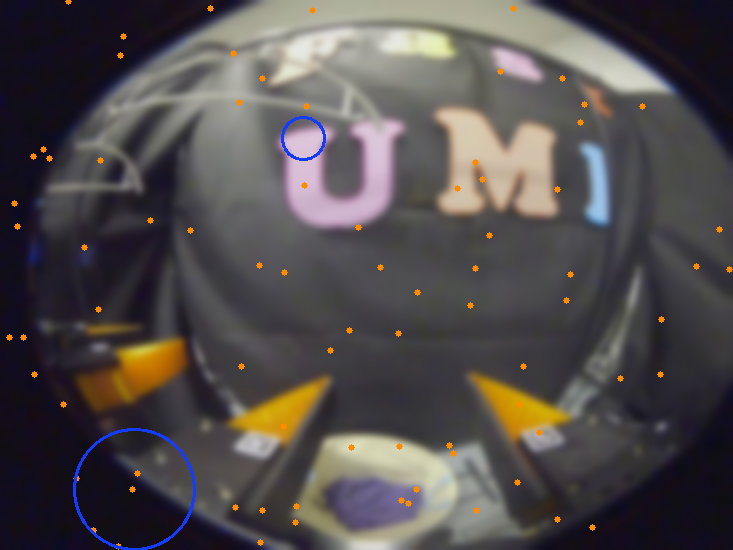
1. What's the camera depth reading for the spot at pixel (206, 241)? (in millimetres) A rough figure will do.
542
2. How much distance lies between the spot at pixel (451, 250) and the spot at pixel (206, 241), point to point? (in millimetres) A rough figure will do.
616
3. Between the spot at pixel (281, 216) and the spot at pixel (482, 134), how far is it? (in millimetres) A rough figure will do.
509
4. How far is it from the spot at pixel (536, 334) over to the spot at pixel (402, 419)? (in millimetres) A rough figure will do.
461
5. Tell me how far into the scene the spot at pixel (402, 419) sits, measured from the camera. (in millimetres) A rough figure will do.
570
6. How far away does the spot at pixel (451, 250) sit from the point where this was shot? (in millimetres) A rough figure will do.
506
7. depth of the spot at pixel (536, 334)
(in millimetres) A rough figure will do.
521
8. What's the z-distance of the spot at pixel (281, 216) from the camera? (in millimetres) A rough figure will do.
517
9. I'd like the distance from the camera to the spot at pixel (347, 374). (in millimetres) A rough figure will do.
545
